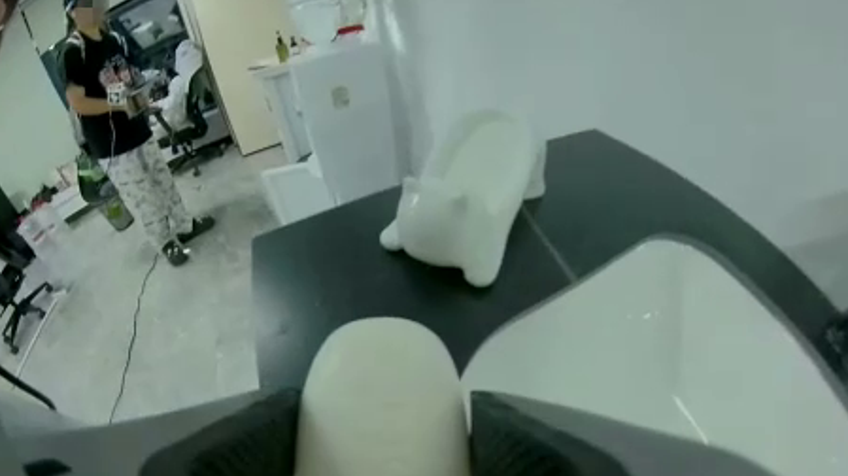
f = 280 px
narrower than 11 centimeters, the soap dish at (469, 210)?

yes

